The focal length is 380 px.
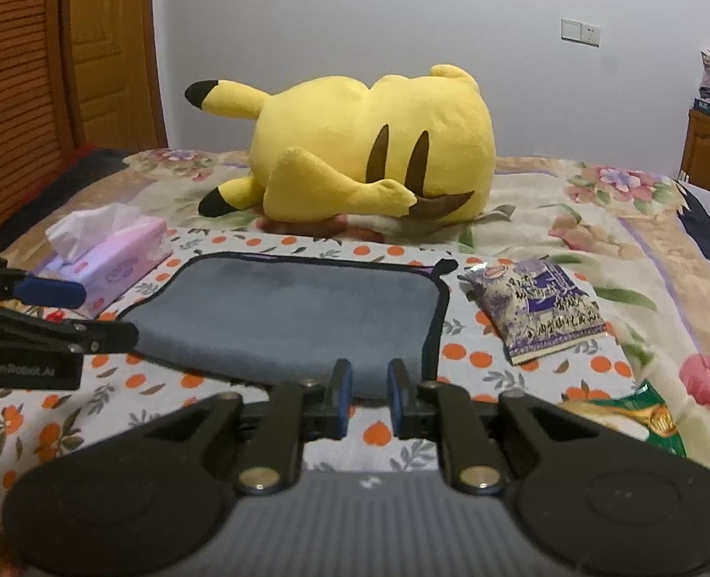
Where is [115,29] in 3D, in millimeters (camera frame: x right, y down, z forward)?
(-1146, -1192, 1168)

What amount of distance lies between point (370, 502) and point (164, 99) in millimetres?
2175

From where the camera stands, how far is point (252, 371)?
289 millimetres

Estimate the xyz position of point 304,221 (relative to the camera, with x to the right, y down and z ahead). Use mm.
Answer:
(-74, -98, 547)

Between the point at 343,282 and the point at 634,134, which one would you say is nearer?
the point at 343,282

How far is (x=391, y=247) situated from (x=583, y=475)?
0.43 m

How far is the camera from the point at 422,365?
0.866 ft

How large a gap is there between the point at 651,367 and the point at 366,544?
1.246 ft

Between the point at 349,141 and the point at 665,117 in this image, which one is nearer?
the point at 349,141

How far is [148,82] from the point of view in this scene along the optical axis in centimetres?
149.6

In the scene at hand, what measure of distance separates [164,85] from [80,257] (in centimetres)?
177.6

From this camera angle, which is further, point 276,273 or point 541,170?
point 541,170

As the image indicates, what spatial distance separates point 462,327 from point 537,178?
529mm

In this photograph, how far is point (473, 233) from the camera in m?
0.54

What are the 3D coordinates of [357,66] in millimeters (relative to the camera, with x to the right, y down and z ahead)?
(3, -936, 1390)

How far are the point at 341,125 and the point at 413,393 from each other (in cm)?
48.6

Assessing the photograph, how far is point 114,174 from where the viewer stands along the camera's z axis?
764mm

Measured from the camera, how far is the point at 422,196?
510mm

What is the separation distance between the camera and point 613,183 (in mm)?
678

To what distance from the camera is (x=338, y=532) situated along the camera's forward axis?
0.147 ft

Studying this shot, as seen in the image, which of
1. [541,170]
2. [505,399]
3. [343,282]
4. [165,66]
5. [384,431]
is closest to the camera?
[505,399]

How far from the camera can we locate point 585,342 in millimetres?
313

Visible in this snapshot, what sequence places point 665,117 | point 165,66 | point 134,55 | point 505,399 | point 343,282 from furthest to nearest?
1. point 165,66
2. point 134,55
3. point 665,117
4. point 343,282
5. point 505,399
